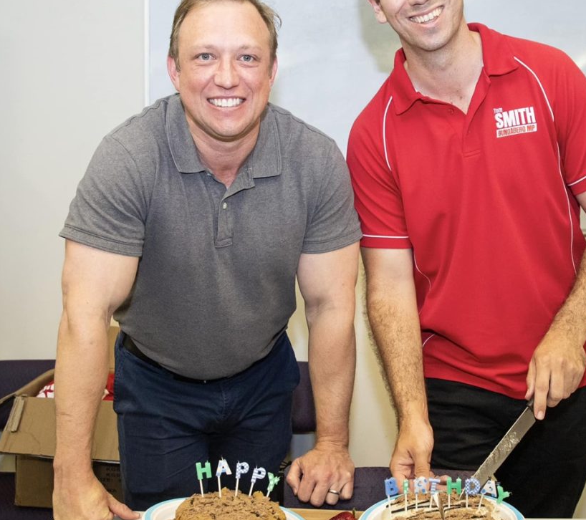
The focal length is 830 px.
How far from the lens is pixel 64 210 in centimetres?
328

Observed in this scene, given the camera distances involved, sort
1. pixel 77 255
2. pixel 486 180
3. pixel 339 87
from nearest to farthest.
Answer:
1. pixel 77 255
2. pixel 486 180
3. pixel 339 87

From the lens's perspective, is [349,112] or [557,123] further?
[349,112]

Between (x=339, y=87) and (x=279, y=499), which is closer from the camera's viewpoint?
(x=279, y=499)

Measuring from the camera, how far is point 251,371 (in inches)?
76.3

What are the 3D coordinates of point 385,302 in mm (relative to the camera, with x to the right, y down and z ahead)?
(224, 103, 2019)

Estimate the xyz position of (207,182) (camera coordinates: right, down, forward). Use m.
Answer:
(-0.18, -0.16, 1.74)

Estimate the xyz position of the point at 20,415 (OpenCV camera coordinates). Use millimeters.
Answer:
(-848, 484, 2639)

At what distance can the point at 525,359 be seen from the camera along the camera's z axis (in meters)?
1.97

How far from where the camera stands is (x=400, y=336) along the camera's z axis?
6.47ft

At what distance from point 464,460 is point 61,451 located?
0.97 m

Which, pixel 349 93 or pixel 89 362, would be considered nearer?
pixel 89 362

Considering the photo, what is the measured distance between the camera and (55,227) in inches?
129

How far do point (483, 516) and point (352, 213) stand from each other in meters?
0.72

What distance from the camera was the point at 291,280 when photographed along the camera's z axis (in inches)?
72.4

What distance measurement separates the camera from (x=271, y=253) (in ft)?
5.74

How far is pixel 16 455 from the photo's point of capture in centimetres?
263

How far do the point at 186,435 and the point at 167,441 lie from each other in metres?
0.05

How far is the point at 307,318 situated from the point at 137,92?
5.41ft

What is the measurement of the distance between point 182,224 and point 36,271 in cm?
179

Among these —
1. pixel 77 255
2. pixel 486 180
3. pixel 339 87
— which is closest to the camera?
pixel 77 255

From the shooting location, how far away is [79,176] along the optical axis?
3262 mm

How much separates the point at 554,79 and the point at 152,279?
103 centimetres
